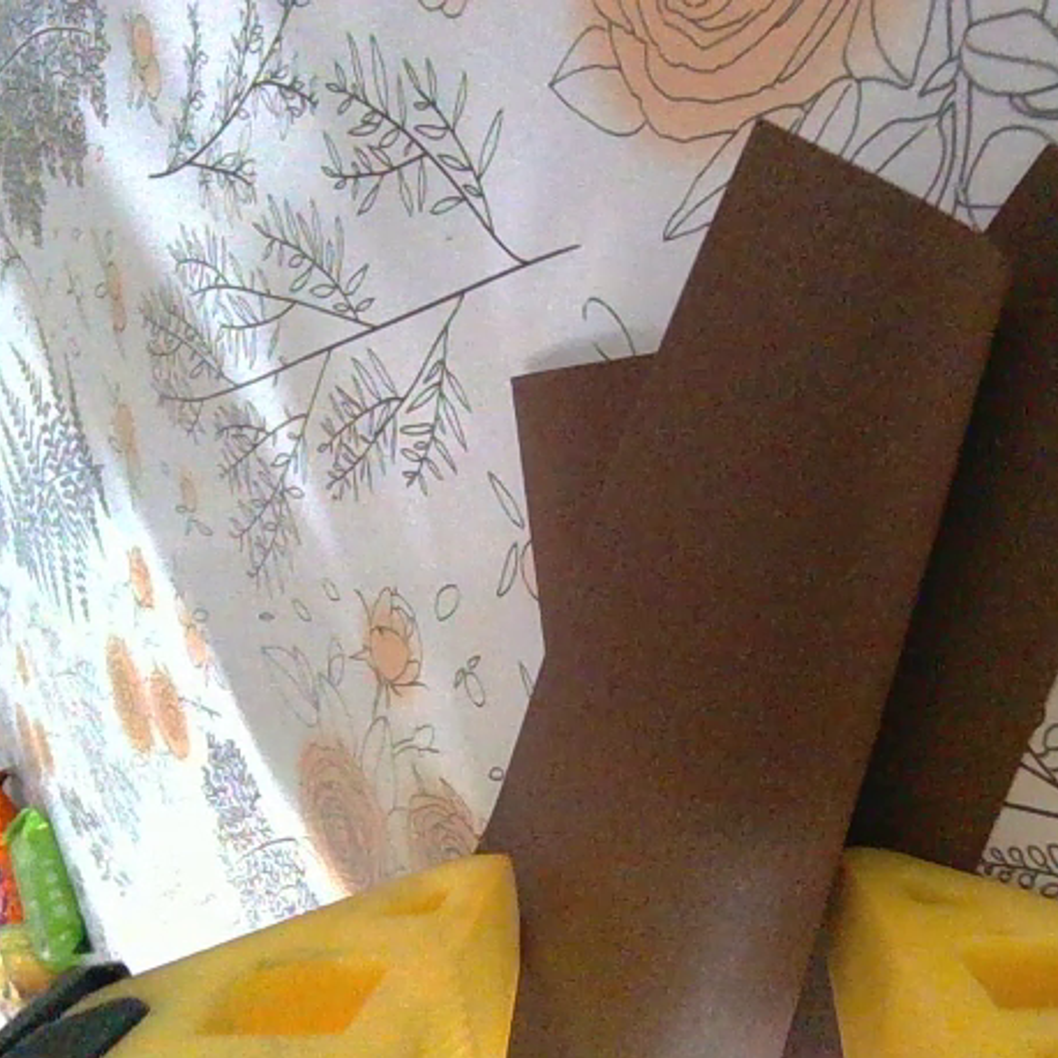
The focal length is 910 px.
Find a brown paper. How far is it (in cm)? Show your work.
Pixel: (671, 818)
Edges: (572, 596), (885, 687)
Size in the image = √((885 - 572)² + (687 - 596)²) = 326 px
Actual size ≈ 3.0 cm
Depth = focal length × actual size / size in the image = 910 × 3.0 / 326 = 8.4 cm
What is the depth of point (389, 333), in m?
0.136
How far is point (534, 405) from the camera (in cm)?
11.4
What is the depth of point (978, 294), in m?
0.067
